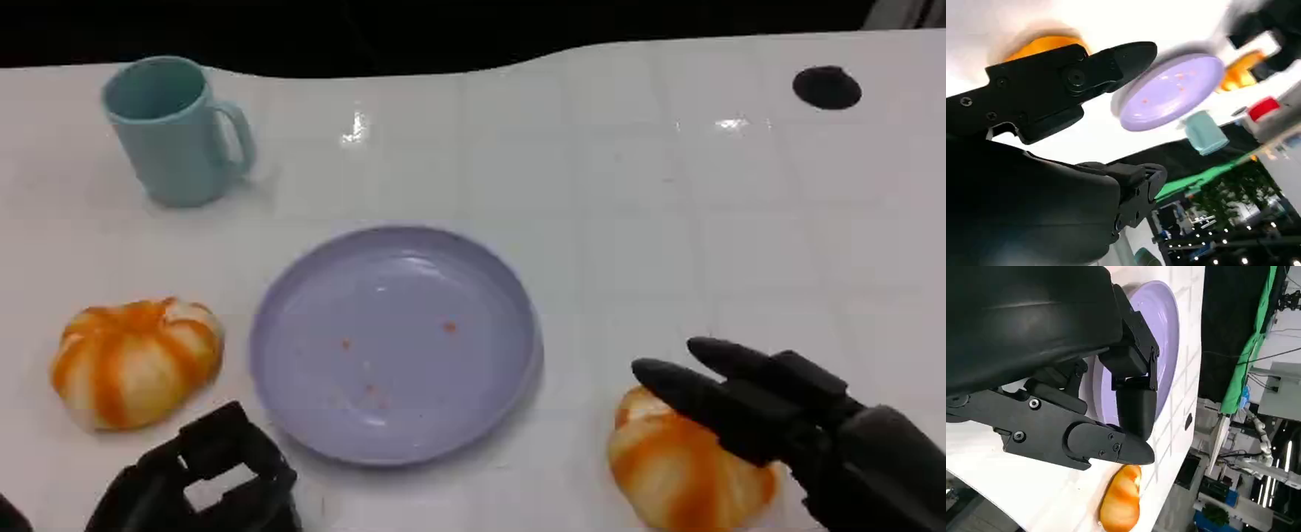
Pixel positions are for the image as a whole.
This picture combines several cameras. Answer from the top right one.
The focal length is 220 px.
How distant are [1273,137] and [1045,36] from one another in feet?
6.540

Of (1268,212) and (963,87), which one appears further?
(1268,212)

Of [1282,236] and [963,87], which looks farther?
[1282,236]

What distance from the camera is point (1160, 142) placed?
2.139ft

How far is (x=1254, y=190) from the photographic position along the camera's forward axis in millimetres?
3766

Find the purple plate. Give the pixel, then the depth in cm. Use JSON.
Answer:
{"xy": [1171, 91], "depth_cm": 39.7}

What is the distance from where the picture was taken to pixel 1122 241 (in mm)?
1717

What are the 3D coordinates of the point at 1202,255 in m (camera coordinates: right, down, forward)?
(1.664, 2.558, 4.559)

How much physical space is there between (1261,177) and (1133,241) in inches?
115.51

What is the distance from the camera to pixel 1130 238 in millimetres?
1910

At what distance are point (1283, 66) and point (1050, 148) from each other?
1.234 feet

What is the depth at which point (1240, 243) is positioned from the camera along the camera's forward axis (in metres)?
4.246

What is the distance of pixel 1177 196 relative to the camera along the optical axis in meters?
1.452

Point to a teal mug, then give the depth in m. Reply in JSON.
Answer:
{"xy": [1203, 133], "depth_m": 0.550}

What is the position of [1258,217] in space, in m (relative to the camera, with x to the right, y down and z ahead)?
(2.580, 1.603, 4.124)

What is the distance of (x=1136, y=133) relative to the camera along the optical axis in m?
0.509

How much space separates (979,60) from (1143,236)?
6.801ft

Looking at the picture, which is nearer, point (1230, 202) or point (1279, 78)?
point (1279, 78)

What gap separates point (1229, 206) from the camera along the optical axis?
397.4 cm
